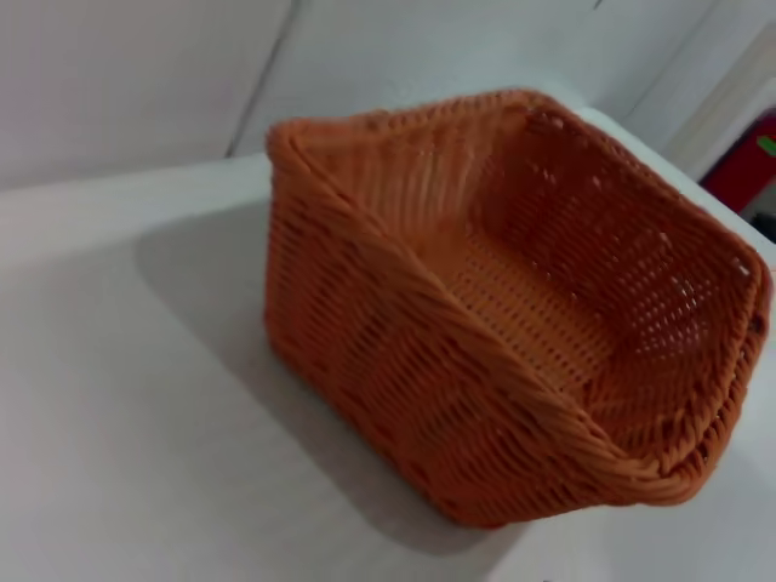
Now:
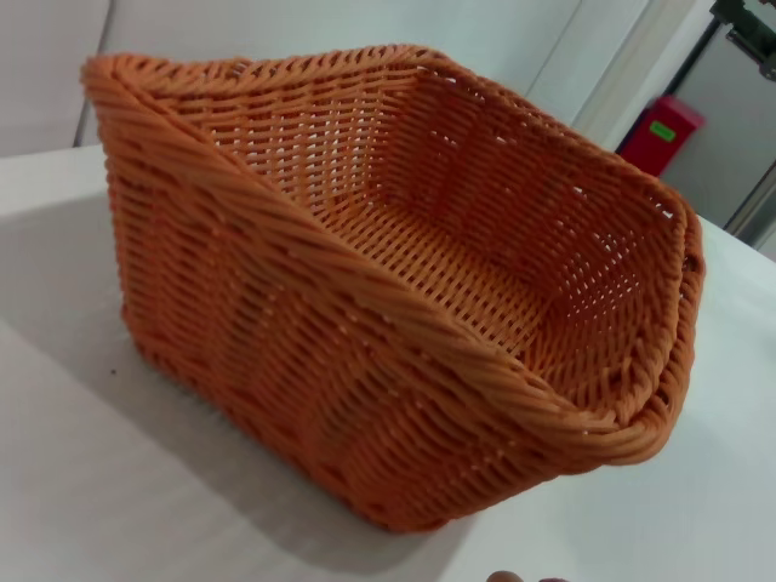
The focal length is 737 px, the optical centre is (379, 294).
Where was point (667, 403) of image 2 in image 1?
[705, 457]
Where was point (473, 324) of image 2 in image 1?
[549, 351]
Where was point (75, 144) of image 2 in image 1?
[229, 154]
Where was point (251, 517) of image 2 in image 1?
[350, 496]
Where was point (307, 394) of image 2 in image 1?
[407, 407]
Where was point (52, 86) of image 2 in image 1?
[217, 110]
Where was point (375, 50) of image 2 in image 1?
[492, 95]
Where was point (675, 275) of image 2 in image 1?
[739, 335]
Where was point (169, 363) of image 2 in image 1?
[296, 362]
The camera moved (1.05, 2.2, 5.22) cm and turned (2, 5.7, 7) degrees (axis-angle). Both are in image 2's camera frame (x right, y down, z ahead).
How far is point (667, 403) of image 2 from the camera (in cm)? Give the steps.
Match in image 1: (705, 457)
Lens distortion: small
With the camera's turn undone = (705, 457) rotated by (-2, -5.7, -7) degrees = (641, 442)
Parallax in y = 442 - 403 = 39 px
Pixels from centre = 442 - 294 = 148 px
Depth = (focal length × move down - pixels from centre × move ahead) / parallax = (737 × 2.2 - 148 × 5.22) / 39 = (1621.4 - 772.56) / 39 = 848.84 / 39 = 21.8 cm
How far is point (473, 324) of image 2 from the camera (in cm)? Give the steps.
Match in image 1: (549, 351)
Lens distortion: small
With the camera's turn undone = (549, 351) rotated by (-2, -5.7, -7) degrees = (481, 359)
Parallax in y = 359 - 324 = 35 px
Pixels from centre = 359 - 294 = 65 px
Depth = (focal length × move down - pixels from centre × move ahead) / parallax = (737 × 2.2 - 65 × 5.22) / 35 = (1621.4 - 339.3) / 35 = 1282.1 / 35 = 36.6 cm
